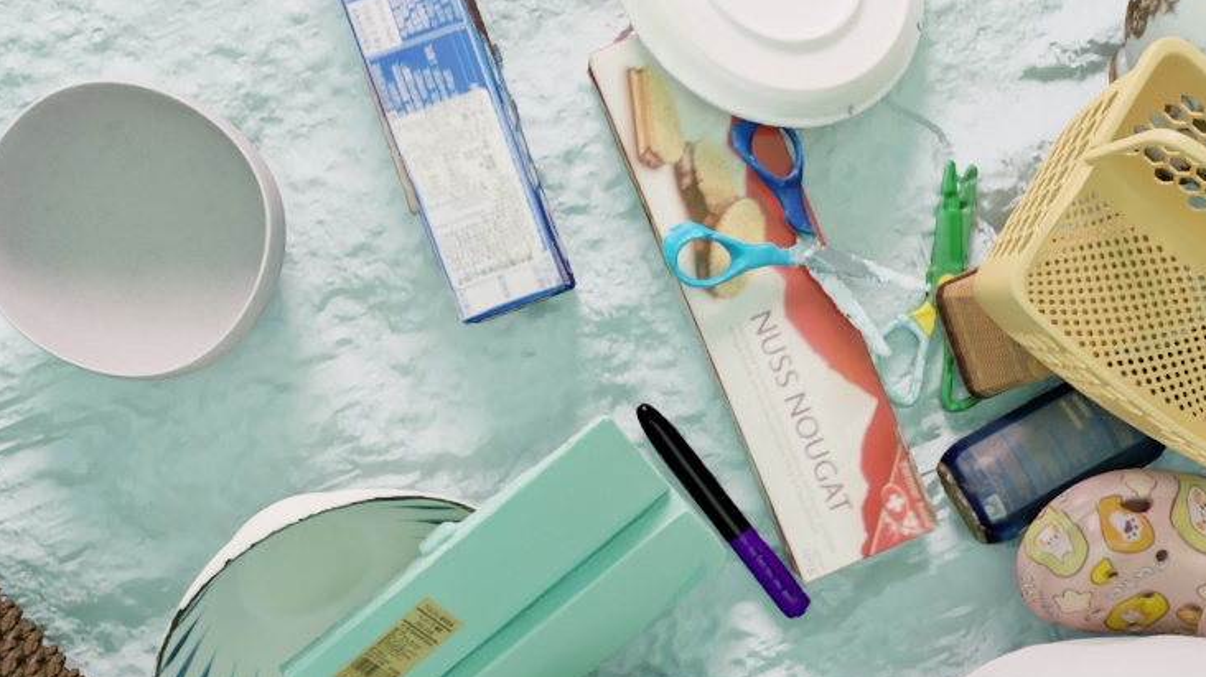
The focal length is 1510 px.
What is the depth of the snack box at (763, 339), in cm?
73.2
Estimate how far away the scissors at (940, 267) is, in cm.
75.4
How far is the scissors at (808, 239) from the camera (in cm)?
70.3
